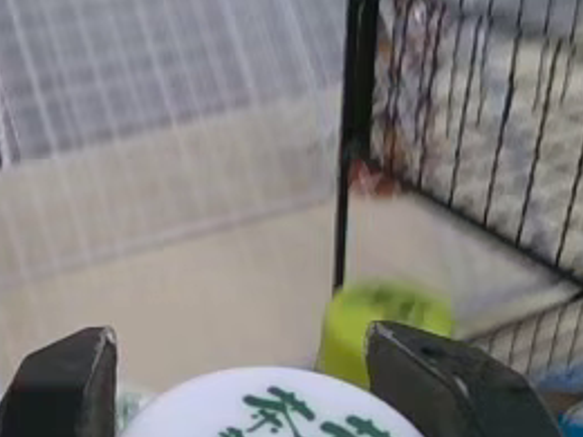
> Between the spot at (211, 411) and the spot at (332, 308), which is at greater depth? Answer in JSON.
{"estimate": "spot at (332, 308)"}
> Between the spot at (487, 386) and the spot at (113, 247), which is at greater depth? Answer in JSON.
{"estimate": "spot at (113, 247)"}
